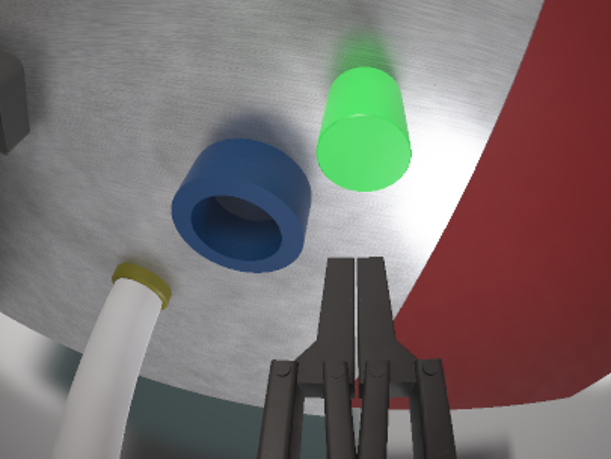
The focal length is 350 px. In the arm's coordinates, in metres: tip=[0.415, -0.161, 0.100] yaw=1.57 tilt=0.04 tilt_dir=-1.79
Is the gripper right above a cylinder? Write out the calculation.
Cylinder: at (364, 132)
Where the gripper would land: (360, 147)
Offset right in the picture ≈ 0.002 m
Offset up in the picture ≈ 0.010 m
Picture right, in the arm's axes = (cos(yaw), sin(yaw)) = (cos(1.57), sin(1.57)) = (0.001, 1.000)
Picture up, in the arm's axes = (-sin(yaw), cos(yaw)) = (-1.000, 0.001)
Move = offset right * picture right + offset up * picture up = 0.002 * (0.001, 1.000) + 0.010 * (-1.000, 0.001) = (-0.010, 0.002) m
New position = tip + move = (0.415, -0.161) + (-0.010, 0.002) = (0.405, -0.159) m
Distance to move = sqrt((-0.010)^2 + 0.002^2) = 0.010 m
Lined up (within 0.02 m)? 0.010 < 0.02, so yes
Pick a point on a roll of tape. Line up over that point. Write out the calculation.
Roll of tape: at (255, 183)
Where the gripper would land: (360, 147)
Offset right in the picture ≈ -0.072 m
Offset up in the picture ≈ -0.043 m
Picture right, in the arm's axes = (cos(yaw), sin(yaw)) = (cos(1.57), sin(1.57)) = (0.001, 1.000)
Picture up, in the arm's axes = (-sin(yaw), cos(yaw)) = (-1.000, 0.001)
Move = offset right * picture right + offset up * picture up = -0.072 * (0.001, 1.000) + (-0.043) * (-1.000, 0.001) = (0.043, -0.072) m
New position = tip + move = (0.415, -0.161) + (0.043, -0.072) = (0.458, -0.233) m
Distance to move = sqrt(0.043^2 + (-0.072)^2) = 0.084 m
Already lined up (within 0.02 m)? 0.084 >= 0.02, so no
